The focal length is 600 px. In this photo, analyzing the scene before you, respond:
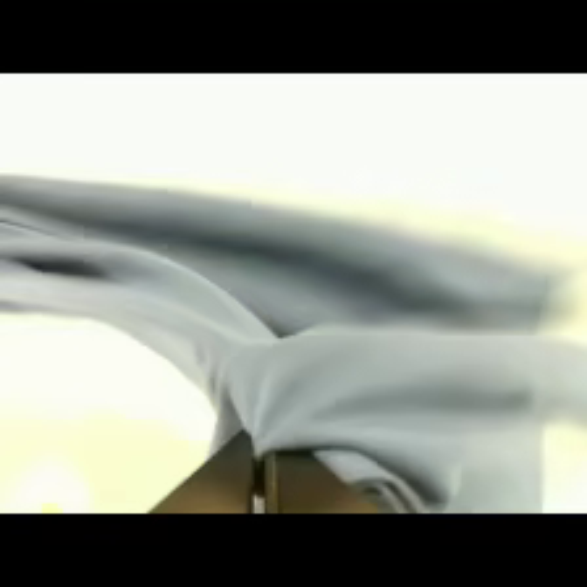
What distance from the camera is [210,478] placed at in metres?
0.149

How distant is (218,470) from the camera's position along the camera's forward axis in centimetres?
15.5

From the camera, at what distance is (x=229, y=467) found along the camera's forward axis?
6.19 inches

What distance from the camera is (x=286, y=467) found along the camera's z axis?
0.158m

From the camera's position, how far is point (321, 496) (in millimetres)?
138
